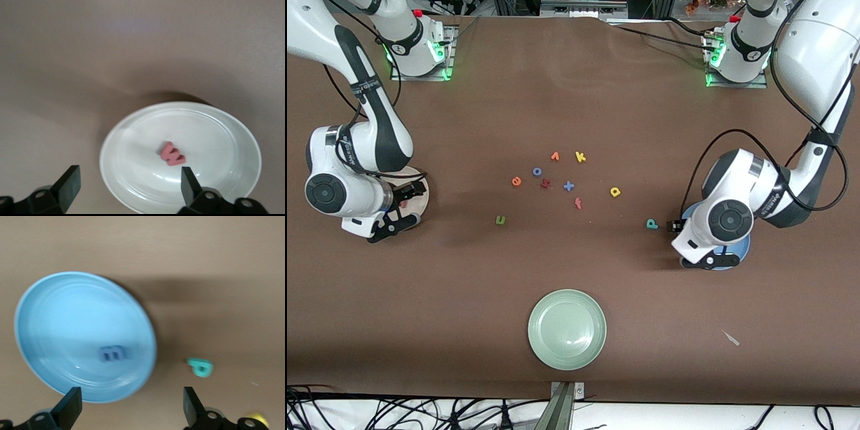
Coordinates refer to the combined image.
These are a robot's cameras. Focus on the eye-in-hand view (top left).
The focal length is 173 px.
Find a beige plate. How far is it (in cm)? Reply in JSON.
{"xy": [134, 164], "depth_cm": 24.4}
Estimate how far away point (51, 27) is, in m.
0.182
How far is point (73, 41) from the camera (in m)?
0.186
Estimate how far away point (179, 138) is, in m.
0.219
